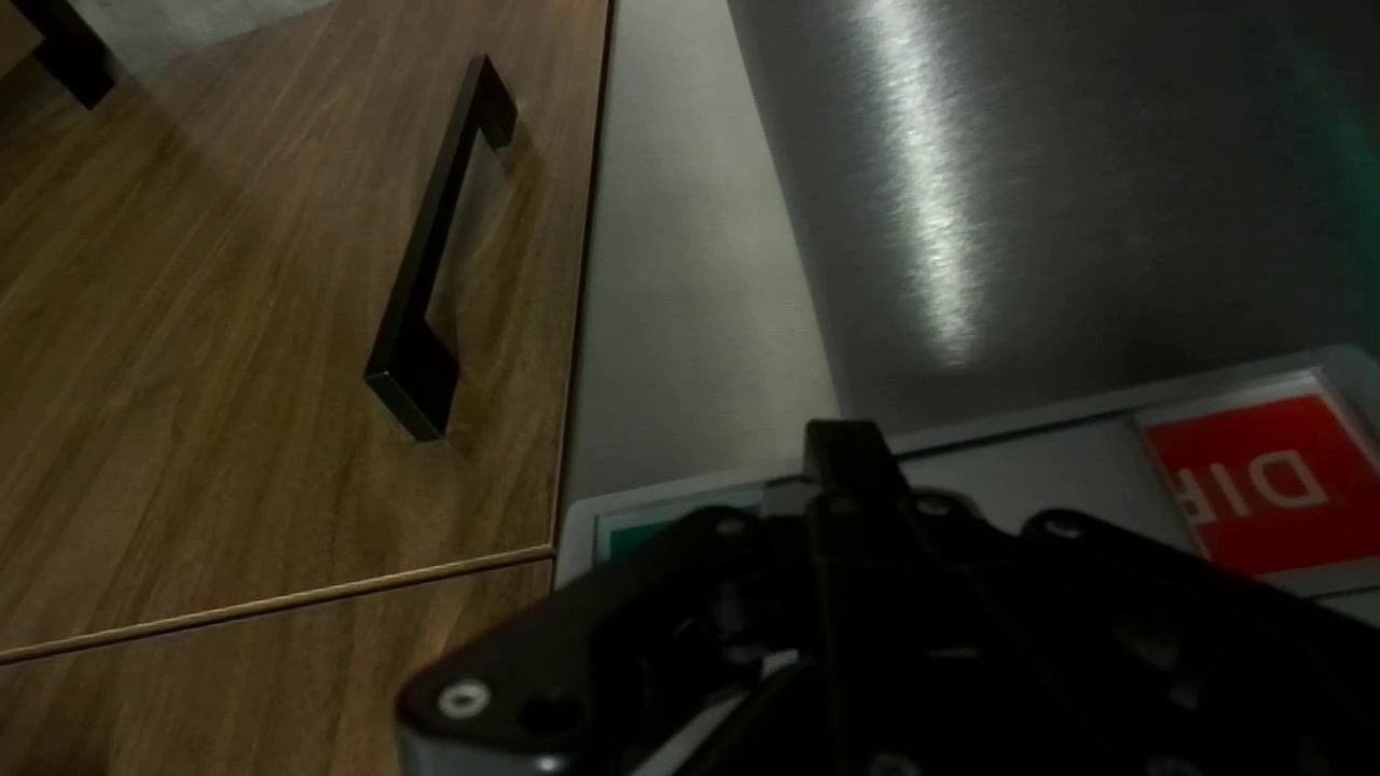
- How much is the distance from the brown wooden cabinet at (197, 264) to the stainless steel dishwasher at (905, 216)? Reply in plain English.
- I'd say 368 mm.
